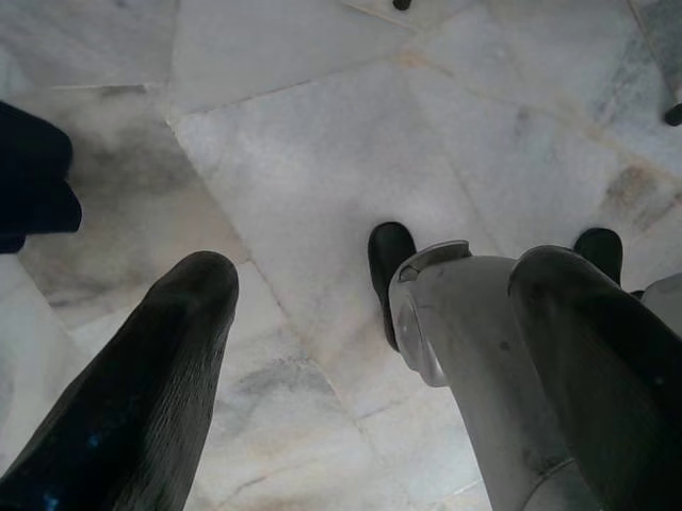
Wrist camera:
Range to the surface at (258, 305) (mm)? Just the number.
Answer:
619
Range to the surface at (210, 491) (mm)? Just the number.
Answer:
661
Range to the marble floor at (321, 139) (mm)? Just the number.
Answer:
588
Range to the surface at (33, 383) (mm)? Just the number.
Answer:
647
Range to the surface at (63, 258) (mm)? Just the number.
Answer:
614
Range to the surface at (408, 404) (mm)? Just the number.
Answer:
646
